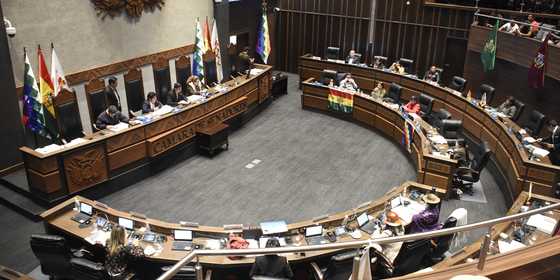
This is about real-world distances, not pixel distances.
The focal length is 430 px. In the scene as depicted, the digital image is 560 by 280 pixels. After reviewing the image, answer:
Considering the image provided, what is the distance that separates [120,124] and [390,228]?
4771 millimetres

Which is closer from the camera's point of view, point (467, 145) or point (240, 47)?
point (467, 145)

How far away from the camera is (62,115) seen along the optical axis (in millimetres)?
7156

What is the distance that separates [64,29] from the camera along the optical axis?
24.8 ft

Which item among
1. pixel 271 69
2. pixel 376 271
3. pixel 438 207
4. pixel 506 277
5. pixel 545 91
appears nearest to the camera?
pixel 506 277

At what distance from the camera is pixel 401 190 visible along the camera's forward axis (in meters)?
6.11

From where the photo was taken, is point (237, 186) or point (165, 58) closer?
point (237, 186)

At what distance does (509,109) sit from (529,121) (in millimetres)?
421

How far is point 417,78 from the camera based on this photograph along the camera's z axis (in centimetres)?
1102

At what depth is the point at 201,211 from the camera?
6.70m

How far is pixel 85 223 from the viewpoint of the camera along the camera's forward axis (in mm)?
5289

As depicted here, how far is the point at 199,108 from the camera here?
27.9 feet

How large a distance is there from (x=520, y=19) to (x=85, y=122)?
1002cm

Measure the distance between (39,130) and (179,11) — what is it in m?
4.35

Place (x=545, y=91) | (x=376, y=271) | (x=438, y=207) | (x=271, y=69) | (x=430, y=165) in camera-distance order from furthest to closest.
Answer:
(x=271, y=69) > (x=545, y=91) > (x=430, y=165) > (x=438, y=207) > (x=376, y=271)

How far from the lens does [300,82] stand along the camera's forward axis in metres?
13.0

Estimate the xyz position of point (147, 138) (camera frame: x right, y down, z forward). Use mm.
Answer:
(-2329, -19, 7535)

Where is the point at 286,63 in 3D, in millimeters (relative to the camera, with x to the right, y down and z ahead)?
(220, -2643, 14875)

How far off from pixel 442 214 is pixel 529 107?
4.67 metres

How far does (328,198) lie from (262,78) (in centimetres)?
469

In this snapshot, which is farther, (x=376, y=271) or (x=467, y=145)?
(x=467, y=145)

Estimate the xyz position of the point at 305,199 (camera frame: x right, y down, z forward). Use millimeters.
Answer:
(419, 988, 7160)

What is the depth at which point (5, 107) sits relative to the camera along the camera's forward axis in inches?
271
